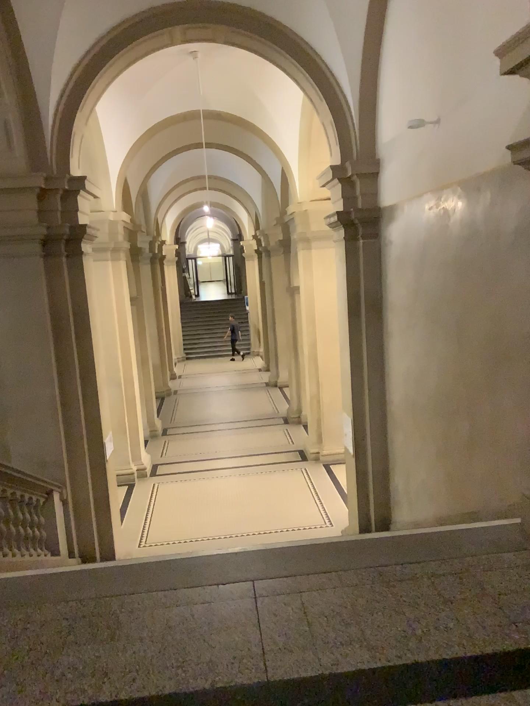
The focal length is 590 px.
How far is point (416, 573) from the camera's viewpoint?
2748mm

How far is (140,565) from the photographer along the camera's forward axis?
298cm

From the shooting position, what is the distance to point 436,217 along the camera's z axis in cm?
463

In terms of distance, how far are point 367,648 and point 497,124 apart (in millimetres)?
3080

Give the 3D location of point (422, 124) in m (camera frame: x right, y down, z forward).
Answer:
(1.19, -1.73, 4.49)

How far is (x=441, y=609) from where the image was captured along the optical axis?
96.6 inches

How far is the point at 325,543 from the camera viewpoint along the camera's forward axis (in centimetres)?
305

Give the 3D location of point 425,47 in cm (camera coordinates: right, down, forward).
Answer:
(118, -225, 435)

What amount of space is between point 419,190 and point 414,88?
2.50 feet

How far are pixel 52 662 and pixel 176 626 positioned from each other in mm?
492

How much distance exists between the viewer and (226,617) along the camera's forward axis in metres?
2.50

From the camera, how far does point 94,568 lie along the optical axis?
296 cm

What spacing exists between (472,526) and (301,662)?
1396 millimetres

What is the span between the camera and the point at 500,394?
3980 millimetres

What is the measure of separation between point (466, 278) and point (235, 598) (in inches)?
108

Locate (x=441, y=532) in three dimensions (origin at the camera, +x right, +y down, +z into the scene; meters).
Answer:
(0.92, 0.95, 3.09)

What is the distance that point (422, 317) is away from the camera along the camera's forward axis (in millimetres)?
4984
